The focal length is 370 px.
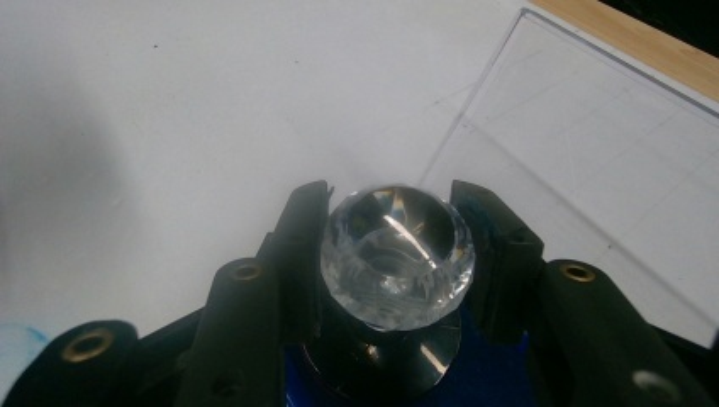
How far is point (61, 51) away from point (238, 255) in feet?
0.663

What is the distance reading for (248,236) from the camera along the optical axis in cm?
16.7

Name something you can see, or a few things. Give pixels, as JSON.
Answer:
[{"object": "clear faceted knob", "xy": [395, 255]}]

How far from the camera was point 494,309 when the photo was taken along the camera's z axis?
7.9cm

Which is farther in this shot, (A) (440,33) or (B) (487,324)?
(A) (440,33)

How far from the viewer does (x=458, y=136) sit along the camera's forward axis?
0.209m

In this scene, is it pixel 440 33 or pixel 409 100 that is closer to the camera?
pixel 409 100

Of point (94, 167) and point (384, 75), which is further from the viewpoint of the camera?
point (384, 75)

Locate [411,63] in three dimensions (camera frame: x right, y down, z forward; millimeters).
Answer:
(35, -94, 248)

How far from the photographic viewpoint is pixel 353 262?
8.2cm

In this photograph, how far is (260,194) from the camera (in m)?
0.181

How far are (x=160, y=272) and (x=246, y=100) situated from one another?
0.112 m

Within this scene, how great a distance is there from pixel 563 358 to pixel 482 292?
0.024 metres

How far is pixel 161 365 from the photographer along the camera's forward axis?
61 millimetres

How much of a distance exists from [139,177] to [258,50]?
0.392 ft

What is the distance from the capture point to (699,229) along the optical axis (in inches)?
7.06

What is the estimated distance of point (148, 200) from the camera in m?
0.176

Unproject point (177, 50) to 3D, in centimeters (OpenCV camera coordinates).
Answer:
(-12.1, -10.3, 24.5)
